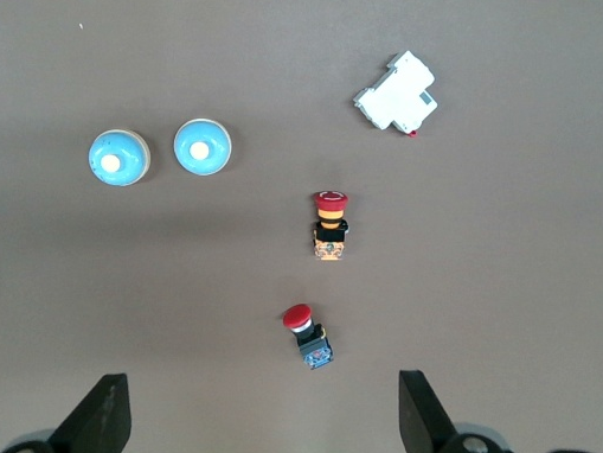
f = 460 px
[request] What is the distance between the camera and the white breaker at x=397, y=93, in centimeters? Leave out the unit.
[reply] 48.5
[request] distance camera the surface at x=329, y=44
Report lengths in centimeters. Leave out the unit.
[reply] 49.7
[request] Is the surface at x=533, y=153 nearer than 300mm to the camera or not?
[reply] no
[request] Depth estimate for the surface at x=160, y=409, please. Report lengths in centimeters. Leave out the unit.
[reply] 62.6
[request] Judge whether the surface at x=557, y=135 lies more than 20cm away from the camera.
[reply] yes
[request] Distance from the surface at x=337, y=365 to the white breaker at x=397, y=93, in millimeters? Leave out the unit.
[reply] 361
